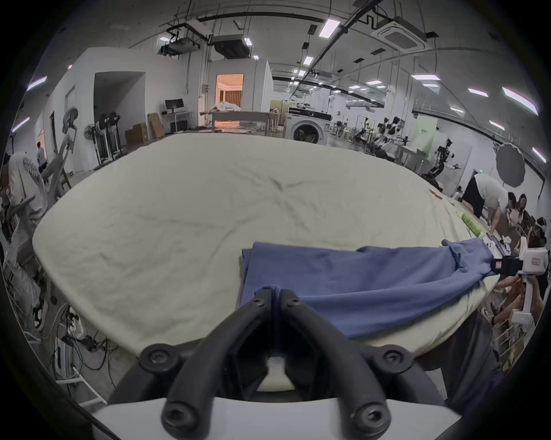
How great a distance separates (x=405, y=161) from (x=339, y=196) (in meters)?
6.476

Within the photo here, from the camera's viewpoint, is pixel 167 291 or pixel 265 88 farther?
pixel 265 88

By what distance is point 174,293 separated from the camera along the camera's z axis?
0.155 m

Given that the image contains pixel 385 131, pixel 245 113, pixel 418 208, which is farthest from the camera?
pixel 385 131

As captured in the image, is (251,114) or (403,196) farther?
(251,114)

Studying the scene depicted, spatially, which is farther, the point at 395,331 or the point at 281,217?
the point at 281,217

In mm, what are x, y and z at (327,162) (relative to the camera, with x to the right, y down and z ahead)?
(219, -248, 649)

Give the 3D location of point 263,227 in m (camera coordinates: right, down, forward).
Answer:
(-0.021, 0.012, 0.269)

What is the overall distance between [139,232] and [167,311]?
158mm

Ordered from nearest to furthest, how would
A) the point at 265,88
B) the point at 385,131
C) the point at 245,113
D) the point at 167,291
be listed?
the point at 167,291 < the point at 245,113 < the point at 385,131 < the point at 265,88

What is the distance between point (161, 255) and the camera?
19.0cm

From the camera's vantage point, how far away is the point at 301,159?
2.071 ft

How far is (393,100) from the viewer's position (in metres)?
4.395

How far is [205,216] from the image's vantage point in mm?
270

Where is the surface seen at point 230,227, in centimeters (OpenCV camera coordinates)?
(-7.4, 1.2, 25.7)

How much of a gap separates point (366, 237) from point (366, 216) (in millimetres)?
83

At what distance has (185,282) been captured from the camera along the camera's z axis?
0.555 ft

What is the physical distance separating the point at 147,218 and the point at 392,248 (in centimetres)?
47.3

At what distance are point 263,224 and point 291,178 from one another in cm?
22.4

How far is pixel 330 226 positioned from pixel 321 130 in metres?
2.128

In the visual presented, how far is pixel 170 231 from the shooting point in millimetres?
229

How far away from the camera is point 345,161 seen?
0.737 meters

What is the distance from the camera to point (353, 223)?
1.022ft
